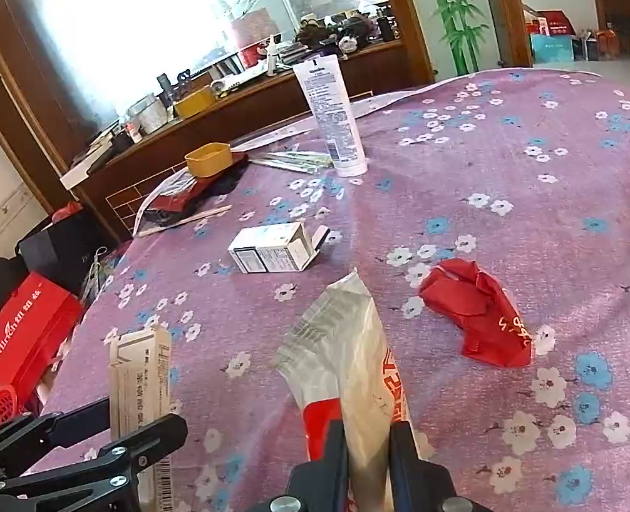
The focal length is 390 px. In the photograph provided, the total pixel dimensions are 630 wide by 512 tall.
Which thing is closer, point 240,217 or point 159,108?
point 240,217

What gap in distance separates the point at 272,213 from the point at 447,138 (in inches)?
10.11

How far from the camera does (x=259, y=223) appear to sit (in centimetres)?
48.6

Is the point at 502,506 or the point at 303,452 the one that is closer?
the point at 502,506

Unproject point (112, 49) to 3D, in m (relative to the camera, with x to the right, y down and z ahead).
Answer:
(-0.767, -0.806, 1.147)

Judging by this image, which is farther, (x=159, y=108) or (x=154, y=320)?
(x=159, y=108)

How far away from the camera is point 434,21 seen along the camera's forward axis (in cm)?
85.8

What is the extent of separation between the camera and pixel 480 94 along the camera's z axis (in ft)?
1.930

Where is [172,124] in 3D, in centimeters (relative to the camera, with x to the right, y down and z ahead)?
(-40.7, -38.5, 100.4)

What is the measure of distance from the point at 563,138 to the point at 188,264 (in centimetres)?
50.6

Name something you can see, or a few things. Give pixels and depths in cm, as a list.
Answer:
- white-and-red wet wipe pack [352, 362]: 10.9 cm

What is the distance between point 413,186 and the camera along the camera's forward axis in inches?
16.38

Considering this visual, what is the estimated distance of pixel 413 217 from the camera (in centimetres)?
37.5

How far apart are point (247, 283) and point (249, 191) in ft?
0.754

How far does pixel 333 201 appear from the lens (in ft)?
1.490

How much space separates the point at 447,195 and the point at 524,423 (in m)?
0.257

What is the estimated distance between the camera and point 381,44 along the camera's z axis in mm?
809

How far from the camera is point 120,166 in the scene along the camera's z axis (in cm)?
112.6
